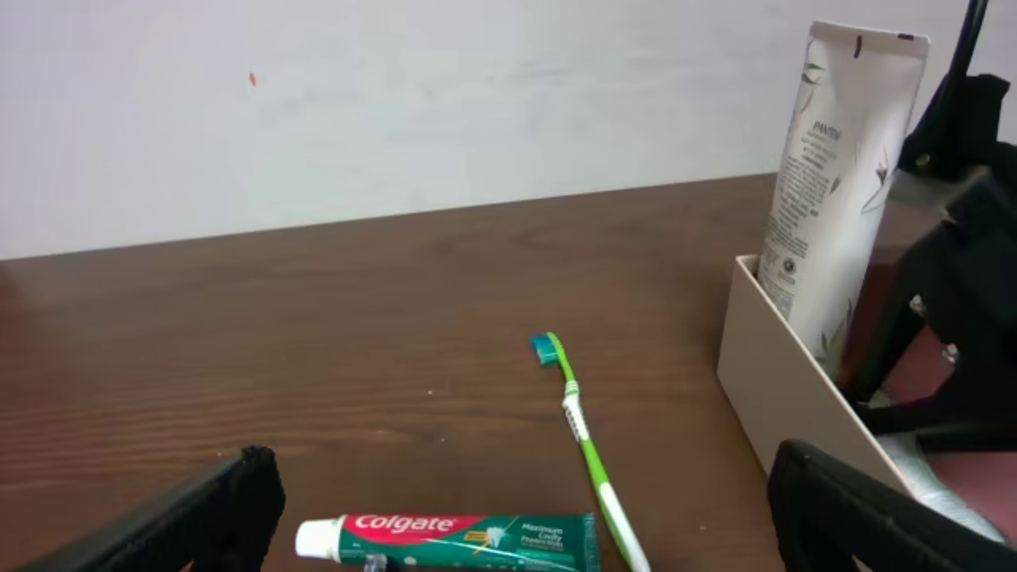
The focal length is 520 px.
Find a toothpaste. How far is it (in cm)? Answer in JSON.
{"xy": [517, 541], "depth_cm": 24.4}
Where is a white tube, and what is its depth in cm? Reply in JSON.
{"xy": [863, 69], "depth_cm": 21.1}
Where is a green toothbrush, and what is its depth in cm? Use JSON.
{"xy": [549, 348], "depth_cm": 37.6}
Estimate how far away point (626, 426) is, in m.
0.32
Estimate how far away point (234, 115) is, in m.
0.55
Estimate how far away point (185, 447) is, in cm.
33.6
